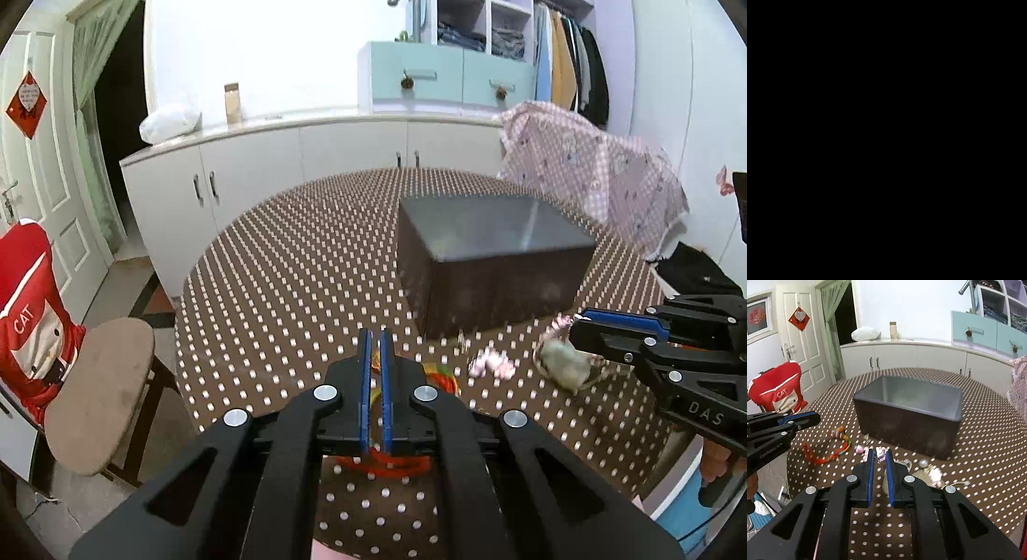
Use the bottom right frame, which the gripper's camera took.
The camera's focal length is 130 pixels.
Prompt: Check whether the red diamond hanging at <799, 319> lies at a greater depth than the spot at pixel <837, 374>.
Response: No.

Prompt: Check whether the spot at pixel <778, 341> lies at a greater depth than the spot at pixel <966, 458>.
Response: Yes.

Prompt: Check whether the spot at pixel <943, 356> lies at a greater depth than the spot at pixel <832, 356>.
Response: No.

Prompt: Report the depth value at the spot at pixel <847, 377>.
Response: 1330 mm.

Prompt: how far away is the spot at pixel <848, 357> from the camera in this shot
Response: 1170 mm.

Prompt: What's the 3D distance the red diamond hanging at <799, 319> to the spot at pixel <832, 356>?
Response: 972 mm.

